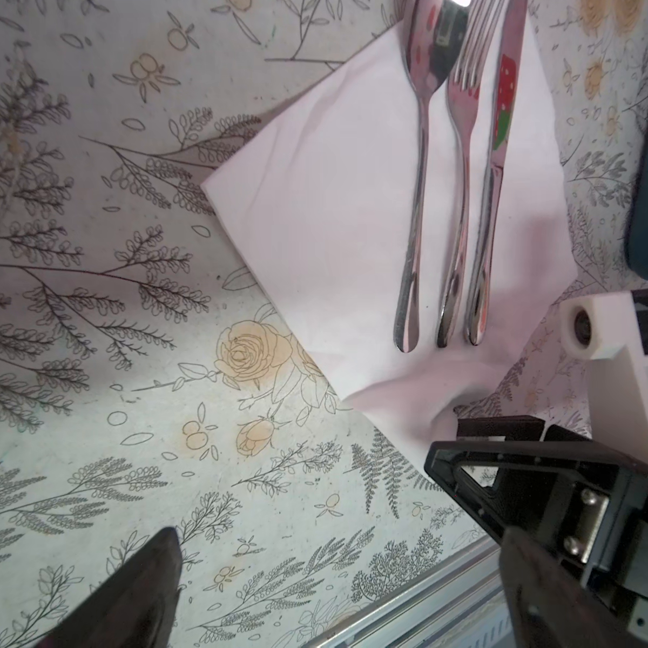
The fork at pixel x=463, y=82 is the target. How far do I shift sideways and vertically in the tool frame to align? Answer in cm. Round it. You'd move 6 cm right and 11 cm up.
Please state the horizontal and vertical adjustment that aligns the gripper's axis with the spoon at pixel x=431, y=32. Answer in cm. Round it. You'd move 4 cm right and 13 cm up.
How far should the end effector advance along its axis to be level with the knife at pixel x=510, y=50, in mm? Close to 176 mm.
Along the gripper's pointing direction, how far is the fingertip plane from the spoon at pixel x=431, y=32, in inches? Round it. About 5 in along the axis.
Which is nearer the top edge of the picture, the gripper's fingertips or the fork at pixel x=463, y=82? The fork at pixel x=463, y=82 is closer to the top edge than the gripper's fingertips.
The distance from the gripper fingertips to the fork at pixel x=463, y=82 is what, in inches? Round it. 8 in.
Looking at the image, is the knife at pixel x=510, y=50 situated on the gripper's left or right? Should be right.
